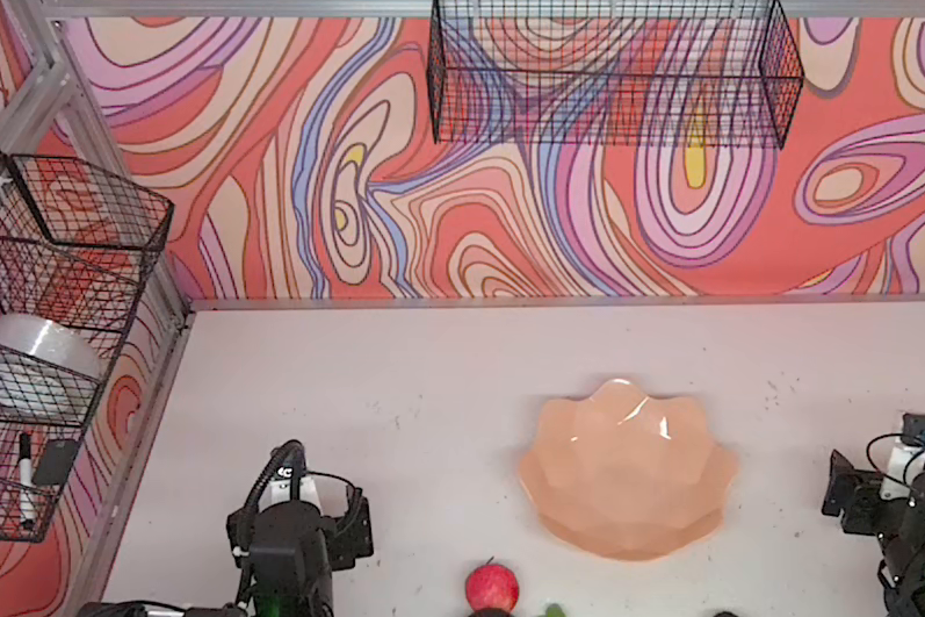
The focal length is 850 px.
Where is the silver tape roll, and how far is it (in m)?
(76, 352), 0.753 m
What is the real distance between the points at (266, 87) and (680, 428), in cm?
64.9
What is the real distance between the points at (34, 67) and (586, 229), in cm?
68.4
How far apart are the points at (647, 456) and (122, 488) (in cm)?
66.8
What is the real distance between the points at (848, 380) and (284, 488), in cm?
75.0
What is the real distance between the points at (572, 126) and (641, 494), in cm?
46.9
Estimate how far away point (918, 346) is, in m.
1.209
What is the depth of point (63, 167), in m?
0.838
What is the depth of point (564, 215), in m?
1.176
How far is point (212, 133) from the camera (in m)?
1.060
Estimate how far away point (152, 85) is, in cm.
100.4
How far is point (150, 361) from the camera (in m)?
1.212
